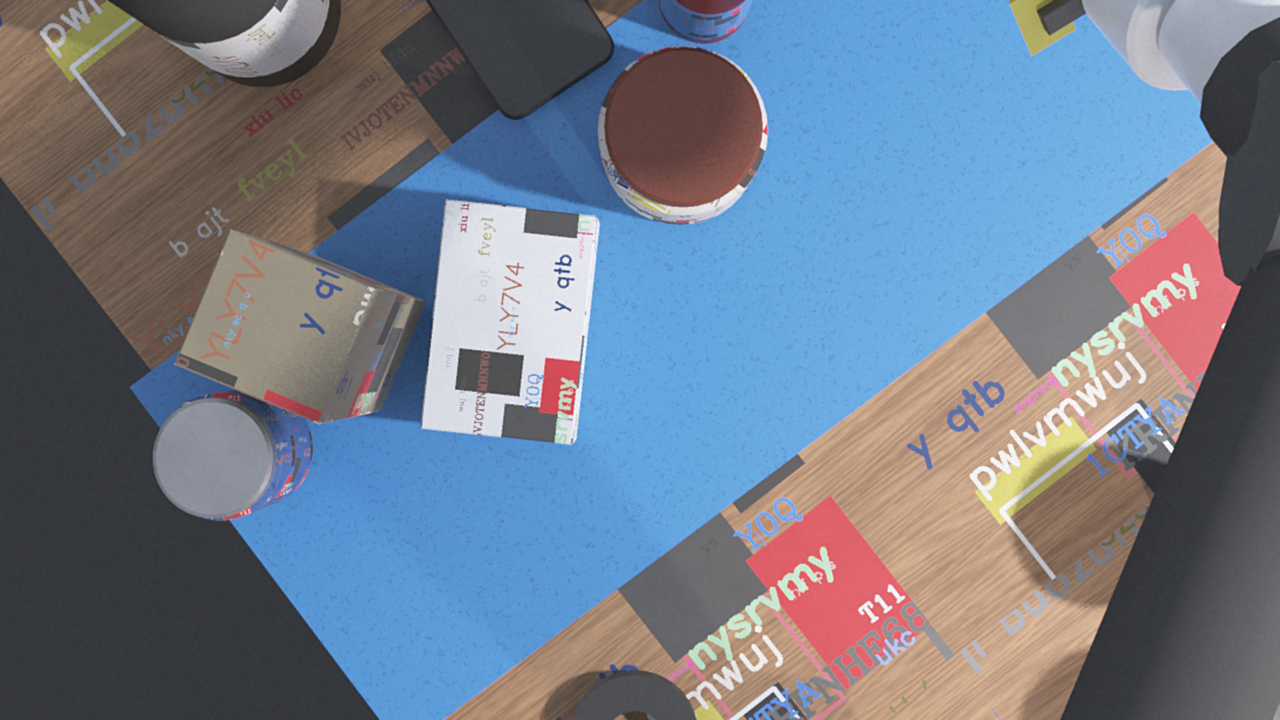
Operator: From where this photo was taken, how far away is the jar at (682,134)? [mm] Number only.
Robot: 996
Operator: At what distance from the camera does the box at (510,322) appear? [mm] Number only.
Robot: 1031
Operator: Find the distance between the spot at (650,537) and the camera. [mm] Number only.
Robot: 1098
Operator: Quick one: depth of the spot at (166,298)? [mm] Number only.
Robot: 1099
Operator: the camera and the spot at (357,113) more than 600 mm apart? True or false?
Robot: true
